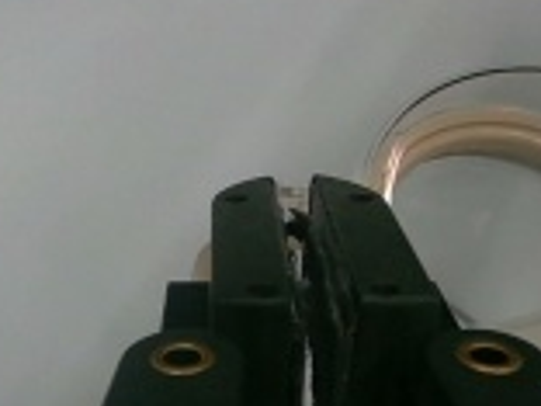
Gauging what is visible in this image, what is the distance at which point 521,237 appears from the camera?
277 mm

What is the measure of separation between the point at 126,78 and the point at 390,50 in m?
0.111

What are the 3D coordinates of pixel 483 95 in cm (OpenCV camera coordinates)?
(8.6, -4.3, 31.3)

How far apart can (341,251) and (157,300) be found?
155mm

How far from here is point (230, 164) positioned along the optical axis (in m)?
0.277

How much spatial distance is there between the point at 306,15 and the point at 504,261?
0.135 meters

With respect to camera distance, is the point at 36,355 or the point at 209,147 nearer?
the point at 36,355

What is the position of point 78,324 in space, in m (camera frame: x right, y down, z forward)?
(-0.061, 0.038, 0.233)

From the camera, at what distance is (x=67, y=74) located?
11.47 inches

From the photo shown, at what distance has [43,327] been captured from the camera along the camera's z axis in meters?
0.231

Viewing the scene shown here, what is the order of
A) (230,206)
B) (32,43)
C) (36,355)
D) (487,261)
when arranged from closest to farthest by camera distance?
(230,206), (36,355), (487,261), (32,43)

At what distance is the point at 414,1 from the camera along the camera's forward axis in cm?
34.4

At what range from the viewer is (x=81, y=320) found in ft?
0.767

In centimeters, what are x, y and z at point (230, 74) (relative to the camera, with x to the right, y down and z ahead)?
(-1.6, -5.1, 30.3)

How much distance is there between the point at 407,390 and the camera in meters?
0.083

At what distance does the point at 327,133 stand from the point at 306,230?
0.178 m

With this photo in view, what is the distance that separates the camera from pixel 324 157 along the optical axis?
28.6cm

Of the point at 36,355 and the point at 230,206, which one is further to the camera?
the point at 36,355

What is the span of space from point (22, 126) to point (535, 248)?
191 millimetres

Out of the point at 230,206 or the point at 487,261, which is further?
the point at 487,261

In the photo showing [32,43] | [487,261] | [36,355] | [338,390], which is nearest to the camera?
[338,390]

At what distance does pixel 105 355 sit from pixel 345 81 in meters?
0.150

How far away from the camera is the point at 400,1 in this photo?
1.124 feet
